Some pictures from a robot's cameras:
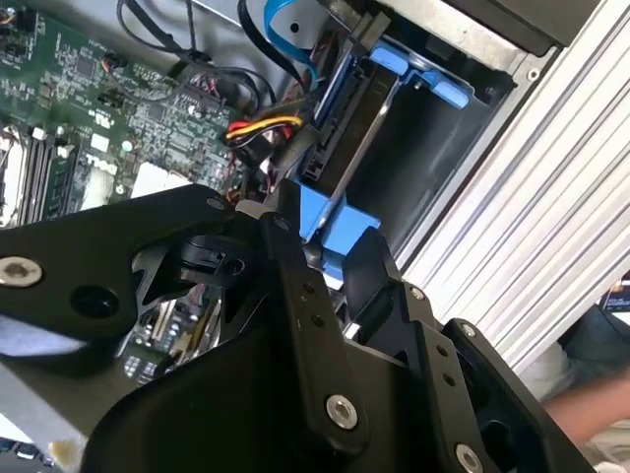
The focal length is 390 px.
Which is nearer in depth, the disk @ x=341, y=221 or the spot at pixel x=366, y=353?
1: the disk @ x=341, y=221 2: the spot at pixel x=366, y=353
2
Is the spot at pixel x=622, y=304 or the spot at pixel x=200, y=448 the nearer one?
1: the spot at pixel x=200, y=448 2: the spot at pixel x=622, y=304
1
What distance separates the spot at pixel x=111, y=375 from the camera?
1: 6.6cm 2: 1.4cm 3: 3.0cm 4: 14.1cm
1
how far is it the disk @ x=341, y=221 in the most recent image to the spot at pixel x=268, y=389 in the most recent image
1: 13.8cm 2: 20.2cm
1
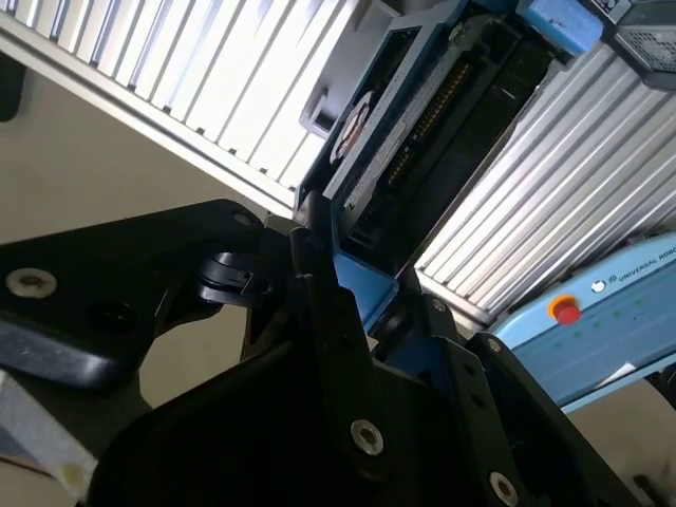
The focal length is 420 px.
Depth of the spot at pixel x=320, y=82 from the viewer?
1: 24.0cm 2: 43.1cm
2
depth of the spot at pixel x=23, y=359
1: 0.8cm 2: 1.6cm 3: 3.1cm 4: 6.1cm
4
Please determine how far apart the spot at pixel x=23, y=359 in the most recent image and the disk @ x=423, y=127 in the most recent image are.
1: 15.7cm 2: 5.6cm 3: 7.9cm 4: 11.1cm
4
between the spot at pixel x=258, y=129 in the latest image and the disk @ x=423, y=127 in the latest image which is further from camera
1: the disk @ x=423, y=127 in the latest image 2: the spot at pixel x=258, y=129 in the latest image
2
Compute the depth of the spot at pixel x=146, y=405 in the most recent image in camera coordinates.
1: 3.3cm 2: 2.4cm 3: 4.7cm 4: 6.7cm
4
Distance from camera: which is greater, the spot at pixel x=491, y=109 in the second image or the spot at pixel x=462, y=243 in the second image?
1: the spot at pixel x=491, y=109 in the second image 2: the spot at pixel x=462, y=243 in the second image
2
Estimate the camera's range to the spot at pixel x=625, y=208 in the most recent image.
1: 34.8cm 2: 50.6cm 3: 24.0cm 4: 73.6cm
2
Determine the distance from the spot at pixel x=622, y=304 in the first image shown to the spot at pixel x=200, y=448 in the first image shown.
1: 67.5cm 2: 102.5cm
1
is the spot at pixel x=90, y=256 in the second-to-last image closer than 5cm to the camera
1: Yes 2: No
2
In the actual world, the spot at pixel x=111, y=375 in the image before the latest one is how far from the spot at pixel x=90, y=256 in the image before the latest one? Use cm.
2.2cm
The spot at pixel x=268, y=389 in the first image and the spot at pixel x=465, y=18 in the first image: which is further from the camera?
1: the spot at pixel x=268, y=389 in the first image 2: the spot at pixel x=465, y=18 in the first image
2
